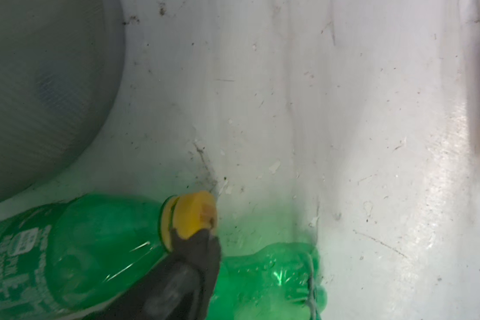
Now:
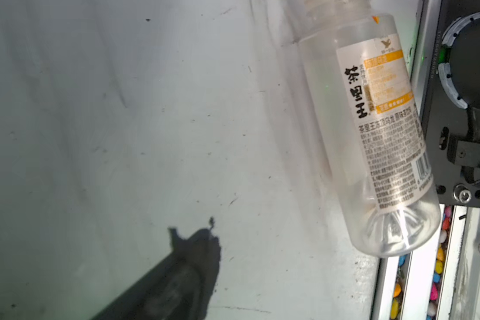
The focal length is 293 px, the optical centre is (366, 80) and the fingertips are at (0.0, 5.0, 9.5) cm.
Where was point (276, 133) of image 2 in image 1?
[445, 98]
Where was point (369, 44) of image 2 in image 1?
out of view
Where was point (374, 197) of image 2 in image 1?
out of view
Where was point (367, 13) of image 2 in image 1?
out of view
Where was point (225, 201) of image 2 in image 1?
[391, 146]
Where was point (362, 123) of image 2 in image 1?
out of view
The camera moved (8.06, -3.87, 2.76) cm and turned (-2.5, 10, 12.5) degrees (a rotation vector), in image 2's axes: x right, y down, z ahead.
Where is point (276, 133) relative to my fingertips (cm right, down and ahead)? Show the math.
In image 1: (445, 98)
Lens distortion: small
Corrected for the turn = (445, 98) rotated by (2.5, -10, -12.5) degrees = (393, 73)
Shift in x = 393 - 276 = 117 px
Pixels from centre = 393 - 366 = 27 px
Depth = (focal length · move right - pixels from centre · move ahead) / shift = (293 · 8.06 - 27 · 2.76) / 117 = (2361.58 - 74.52) / 117 = 2287.06 / 117 = 19.5 cm
Right of the camera ≈ -6.1 cm
Down from the camera ≈ 3.3 cm
Offset = (right, down, depth) - fingertips = (-6.1, 3.3, 19.5) - (0.0, 5.0, 9.5) = (-6.1, -1.7, 10.0) cm
Between the fingers? no
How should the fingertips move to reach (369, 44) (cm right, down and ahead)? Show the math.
In image 1: out of view, so can't triangulate
Estimated depth ≈ 14.9 cm
Right of the camera = (x - centre x) · depth / focal length = (369 - 366) · 14.9 / 293 = 0.2 cm
Down from the camera = (y - centre y) · depth / focal length = (44 - 80) · 14.9 / 293 = -1.8 cm
Offset = (right, down, depth) - fingertips = (0.2, -1.8, 14.9) - (0.0, 5.0, 9.5) = (0.2, -6.8, 5.4) cm
Between the fingers? no
